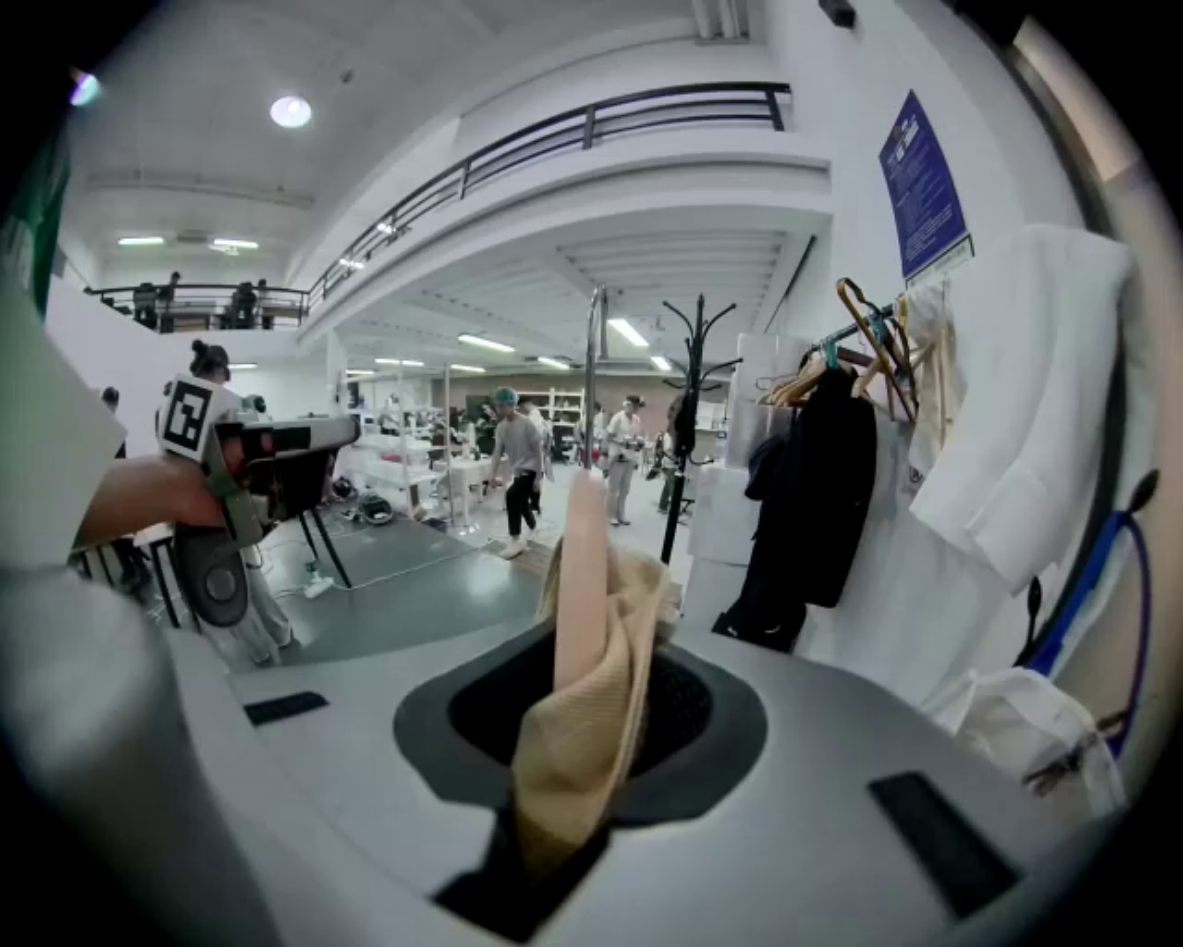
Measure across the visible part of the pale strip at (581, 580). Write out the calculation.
Actual size ≈ 1.4 cm
Edge pixels: (561, 579), (607, 583)
Size in pixels = √((607 - 561)² + (583 - 579)²) = 46 px
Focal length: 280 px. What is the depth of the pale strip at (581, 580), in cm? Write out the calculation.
Depth = focal length × actual size / size in pixels = 280 × 1.4 / 46 = 8.5 cm
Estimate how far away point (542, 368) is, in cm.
509.6
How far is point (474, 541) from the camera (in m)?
2.92
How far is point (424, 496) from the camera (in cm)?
328.3
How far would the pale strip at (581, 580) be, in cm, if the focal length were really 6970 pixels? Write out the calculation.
Depth = focal length × actual size / size in pixels = 6970 × 1.4 / 46 = 212.1 cm
